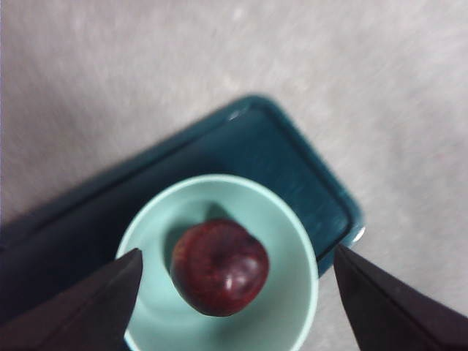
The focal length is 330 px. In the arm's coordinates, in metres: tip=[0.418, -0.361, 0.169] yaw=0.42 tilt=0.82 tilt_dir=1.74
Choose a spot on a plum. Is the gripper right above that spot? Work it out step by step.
Plum: at (235, 251)
Where the gripper would land: (206, 281)
Gap right in the picture ≈ 0.017 m
Gap up in the picture ≈ 0.018 m
Picture right, in the arm's axes = (cos(yaw), sin(yaw)) = (cos(0.42), sin(0.42)) = (0.913, 0.408)
Picture up, in the arm's axes = (-sin(yaw), cos(yaw)) = (-0.408, 0.913)
Move = gap right · picture right + gap up · picture up = 0.017 · (0.913, 0.408) + 0.018 · (-0.408, 0.913) = (0.008, 0.023) m
Goal = tip + move = (0.418, -0.361) + (0.008, 0.023) = (0.426, -0.338) m
Length of the move = √(0.008² + 0.023²) = 0.024 m
Lined up (within 0.02 m)? 0.024 ≥ 0.02, so no
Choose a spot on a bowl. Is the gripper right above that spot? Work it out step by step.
Bowl: at (287, 238)
Where the gripper would land: (206, 281)
Gap right in the picture ≈ 0.056 m
Gap up in the picture ≈ 0.031 m
Picture right, in the arm's axes = (cos(yaw), sin(yaw)) = (cos(0.42), sin(0.42)) = (0.913, 0.408)
Picture up, in the arm's axes = (-sin(yaw), cos(yaw)) = (-0.408, 0.913)
Move = gap right · picture right + gap up · picture up = 0.056 · (0.913, 0.408) + 0.031 · (-0.408, 0.913) = (0.038, 0.051) m
Goal = tip + move = (0.418, -0.361) + (0.038, 0.051) = (0.456, -0.310) m
Length of the move = √(0.038² + 0.051²) = 0.064 m
Lined up (within 0.02 m)? 0.064 ≥ 0.02, so no
